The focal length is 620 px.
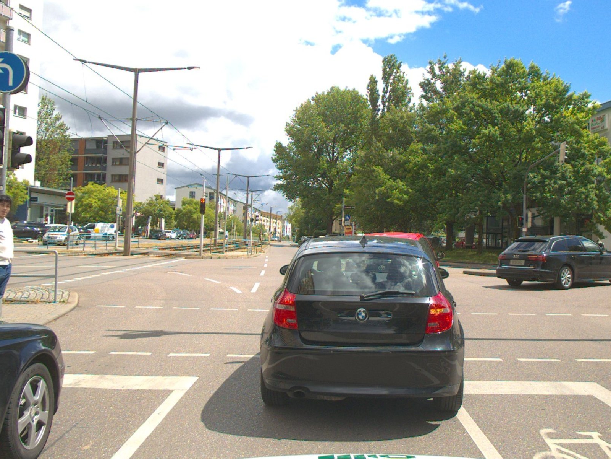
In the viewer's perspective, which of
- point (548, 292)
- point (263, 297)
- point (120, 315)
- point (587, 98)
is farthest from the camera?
point (587, 98)

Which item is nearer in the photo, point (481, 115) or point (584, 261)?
point (584, 261)

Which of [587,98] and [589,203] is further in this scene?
[587,98]

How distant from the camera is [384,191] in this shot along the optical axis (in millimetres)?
45083

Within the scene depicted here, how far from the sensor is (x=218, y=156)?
63.1m

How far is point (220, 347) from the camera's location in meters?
7.87

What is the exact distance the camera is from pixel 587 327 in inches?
387

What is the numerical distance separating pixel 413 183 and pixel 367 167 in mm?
7895

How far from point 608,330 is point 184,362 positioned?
21.3 feet

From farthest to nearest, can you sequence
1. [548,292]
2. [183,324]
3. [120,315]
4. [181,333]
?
[548,292]
[120,315]
[183,324]
[181,333]

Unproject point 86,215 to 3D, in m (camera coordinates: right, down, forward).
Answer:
(-24.32, -1.43, 69.85)

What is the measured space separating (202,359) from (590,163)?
41980 mm

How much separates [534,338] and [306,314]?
5.24m

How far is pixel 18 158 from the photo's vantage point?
72.7m

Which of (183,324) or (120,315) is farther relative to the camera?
(120,315)

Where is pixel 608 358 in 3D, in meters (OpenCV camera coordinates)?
(3.66, 1.49, 7.31)

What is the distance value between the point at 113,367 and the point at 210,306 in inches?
199

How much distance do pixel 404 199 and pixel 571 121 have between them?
41.3 feet

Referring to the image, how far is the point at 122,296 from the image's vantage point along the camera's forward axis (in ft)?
44.0

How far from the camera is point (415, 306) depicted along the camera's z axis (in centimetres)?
464

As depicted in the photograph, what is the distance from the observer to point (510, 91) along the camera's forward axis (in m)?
37.8

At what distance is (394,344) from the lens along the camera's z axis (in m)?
4.51

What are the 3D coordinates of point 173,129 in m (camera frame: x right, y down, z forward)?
(-7.16, -5.17, 33.76)
